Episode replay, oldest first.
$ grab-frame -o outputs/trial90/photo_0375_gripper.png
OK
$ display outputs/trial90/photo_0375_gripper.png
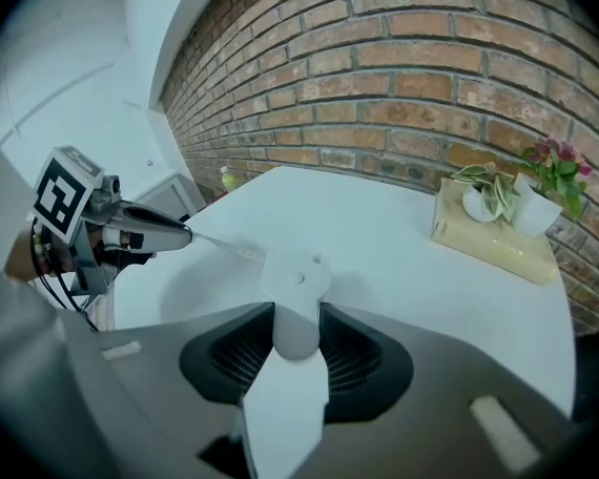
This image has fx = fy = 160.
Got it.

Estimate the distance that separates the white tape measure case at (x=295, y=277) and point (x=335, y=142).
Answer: I get 37.0 centimeters.
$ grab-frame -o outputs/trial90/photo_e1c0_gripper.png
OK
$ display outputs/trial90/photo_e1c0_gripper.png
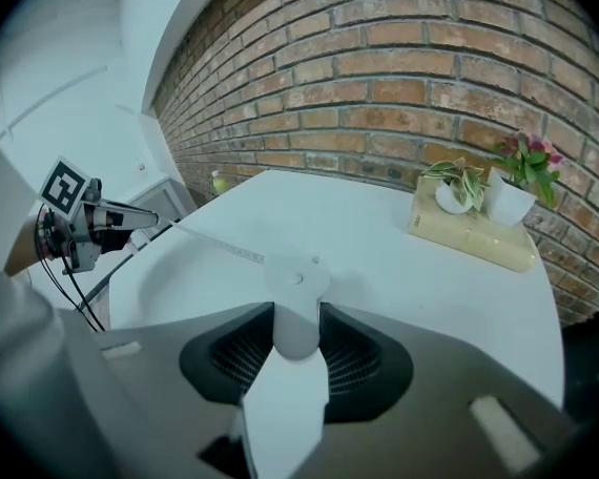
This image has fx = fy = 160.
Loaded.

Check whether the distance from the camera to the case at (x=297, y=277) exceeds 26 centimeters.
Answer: No.
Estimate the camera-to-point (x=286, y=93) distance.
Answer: 32.5 centimeters or so.
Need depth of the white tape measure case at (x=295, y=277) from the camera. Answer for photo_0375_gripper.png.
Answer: 12.0 centimeters or so.
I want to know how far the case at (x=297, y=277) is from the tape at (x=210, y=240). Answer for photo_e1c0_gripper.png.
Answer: ~25.0 centimeters
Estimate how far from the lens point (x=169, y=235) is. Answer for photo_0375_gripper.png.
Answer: 15.7 centimeters or so.
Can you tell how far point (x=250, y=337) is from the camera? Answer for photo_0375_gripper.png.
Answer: 8.4 centimeters, roughly.
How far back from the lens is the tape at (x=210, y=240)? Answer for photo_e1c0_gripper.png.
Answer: 29.5 centimeters, roughly.
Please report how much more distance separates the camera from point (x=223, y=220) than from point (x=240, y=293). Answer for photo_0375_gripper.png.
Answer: Just about 13.1 centimeters.
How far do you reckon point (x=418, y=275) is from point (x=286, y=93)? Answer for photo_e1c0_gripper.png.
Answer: 50.3 centimeters
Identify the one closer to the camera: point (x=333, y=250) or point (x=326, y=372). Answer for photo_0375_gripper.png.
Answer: That would be point (x=326, y=372).
